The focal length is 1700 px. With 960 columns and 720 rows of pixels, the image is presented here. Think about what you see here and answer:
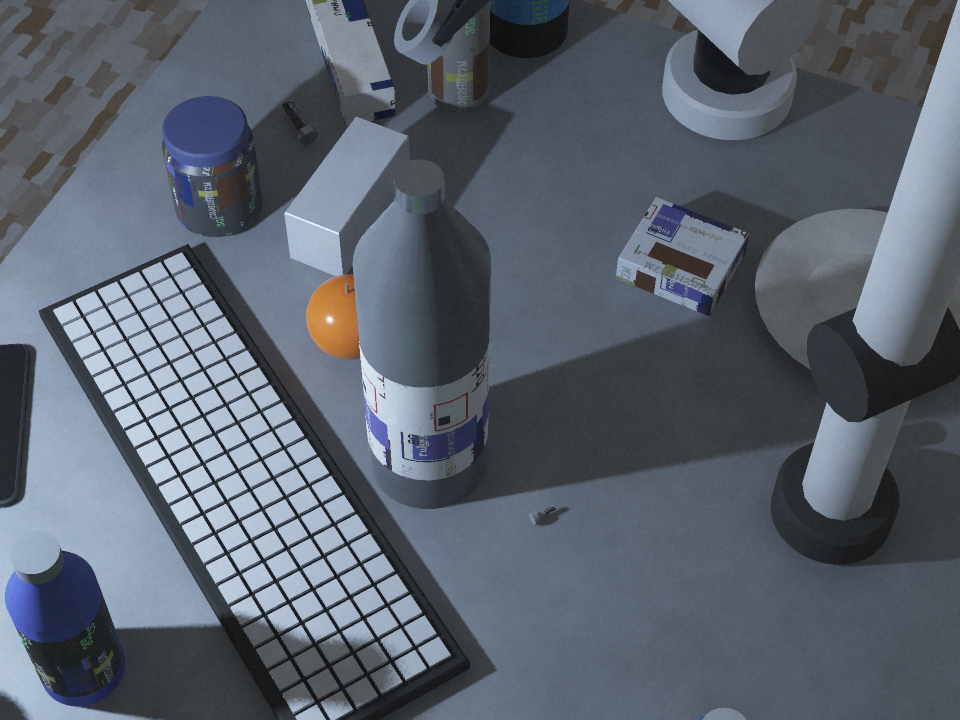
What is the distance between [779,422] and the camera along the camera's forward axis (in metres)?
1.289

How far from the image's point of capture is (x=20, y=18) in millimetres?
2491

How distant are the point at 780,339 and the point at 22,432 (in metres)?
0.581

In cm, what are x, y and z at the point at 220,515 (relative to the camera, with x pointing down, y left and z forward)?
(11.1, 18.6, 121.8)

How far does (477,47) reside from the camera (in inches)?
55.75

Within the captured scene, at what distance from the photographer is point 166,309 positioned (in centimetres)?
133.0

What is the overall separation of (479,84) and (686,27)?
1.108 m

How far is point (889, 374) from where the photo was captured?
1.044 meters

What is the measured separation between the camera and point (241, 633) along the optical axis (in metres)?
1.167

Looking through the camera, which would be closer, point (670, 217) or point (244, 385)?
point (244, 385)

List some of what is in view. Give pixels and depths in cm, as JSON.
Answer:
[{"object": "keyboard", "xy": [252, 497], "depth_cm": 122.7}, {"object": "bolt", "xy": [300, 124], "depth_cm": 145.0}]

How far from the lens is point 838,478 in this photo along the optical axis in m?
1.159

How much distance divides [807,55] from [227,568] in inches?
60.51

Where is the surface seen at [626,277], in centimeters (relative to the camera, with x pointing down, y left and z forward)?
(-6.6, -11.7, 136.1)

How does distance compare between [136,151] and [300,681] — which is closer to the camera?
[300,681]

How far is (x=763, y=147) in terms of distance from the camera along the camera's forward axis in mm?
1454

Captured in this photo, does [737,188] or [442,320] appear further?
[737,188]

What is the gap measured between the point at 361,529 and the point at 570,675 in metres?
0.181
